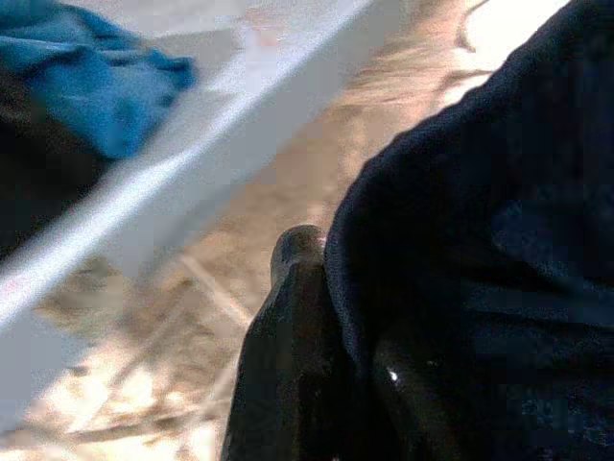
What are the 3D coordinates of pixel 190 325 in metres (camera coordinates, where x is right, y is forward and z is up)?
(-0.321, 1.035, -0.257)

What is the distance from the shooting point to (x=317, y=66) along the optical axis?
26.6cm

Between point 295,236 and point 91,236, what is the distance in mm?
127

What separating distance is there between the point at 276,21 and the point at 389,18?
0.094m

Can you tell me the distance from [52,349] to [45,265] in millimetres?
34

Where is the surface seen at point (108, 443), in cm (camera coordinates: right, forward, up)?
(-44.8, 85.8, -47.6)

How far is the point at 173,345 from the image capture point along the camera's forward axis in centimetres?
100.5

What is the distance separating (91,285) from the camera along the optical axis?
167 mm

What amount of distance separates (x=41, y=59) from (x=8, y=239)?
0.092 meters

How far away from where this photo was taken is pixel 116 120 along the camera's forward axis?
0.207 metres

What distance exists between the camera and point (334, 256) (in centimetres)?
6.8

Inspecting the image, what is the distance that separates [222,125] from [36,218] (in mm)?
100

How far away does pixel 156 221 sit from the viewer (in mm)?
189

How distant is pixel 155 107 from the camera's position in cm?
23.0

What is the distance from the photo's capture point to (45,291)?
0.153 meters

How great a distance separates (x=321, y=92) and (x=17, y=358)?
0.747 feet

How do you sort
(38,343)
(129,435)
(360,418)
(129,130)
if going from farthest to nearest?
(129,435) > (129,130) > (38,343) > (360,418)

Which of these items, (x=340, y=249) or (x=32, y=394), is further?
(x=32, y=394)

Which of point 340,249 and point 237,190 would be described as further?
point 237,190

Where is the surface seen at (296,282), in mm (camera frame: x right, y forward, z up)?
(-2, 66, -9)

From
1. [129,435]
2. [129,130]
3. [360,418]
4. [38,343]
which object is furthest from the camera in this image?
[129,435]

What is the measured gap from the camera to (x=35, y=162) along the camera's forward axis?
0.179 m

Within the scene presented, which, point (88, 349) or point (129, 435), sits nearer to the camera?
point (88, 349)
